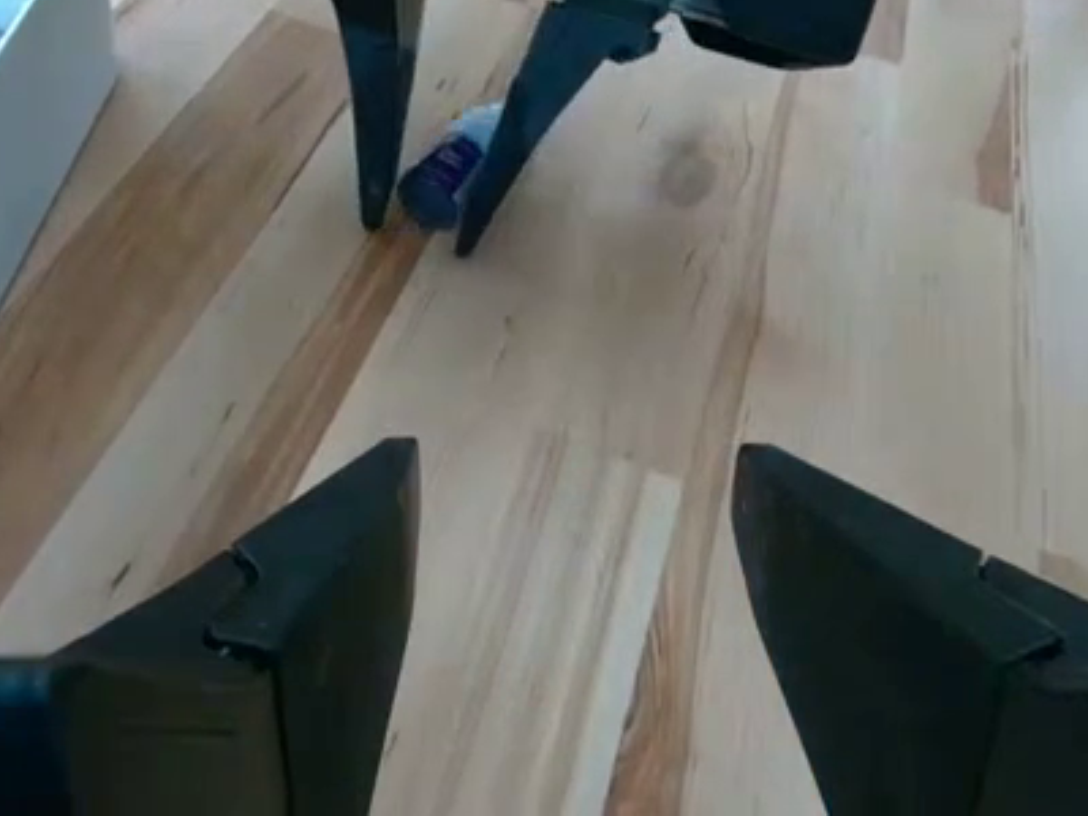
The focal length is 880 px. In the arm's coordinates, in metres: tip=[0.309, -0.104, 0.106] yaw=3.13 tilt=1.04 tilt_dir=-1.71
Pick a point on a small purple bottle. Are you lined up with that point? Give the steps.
Small purple bottle: pixel (450, 170)
Where the gripper would land, going straight down: (460, 718)
Gap right in the picture ≈ -0.013 m
Gap up in the picture ≈ 0.141 m
Picture right, in the arm's axes = (cos(yaw), sin(yaw)) = (cos(3.13), sin(3.13)) = (-1.000, 0.012)
Picture up, in the arm's axes = (-sin(yaw), cos(yaw)) = (-0.012, -1.000)
Move = gap right × picture right + gap up × picture up = -0.013 × (-1.000, 0.012) + 0.141 × (-0.012, -1.000) = (0.011, -0.141) m
New position = tip + move = (0.309, -0.104) + (0.011, -0.141) = (0.320, -0.245) m
Distance to move = √(0.011² + (-0.141)²) = 0.141 m
Lined up (within 0.02 m)? 0.141 ≥ 0.02, so no
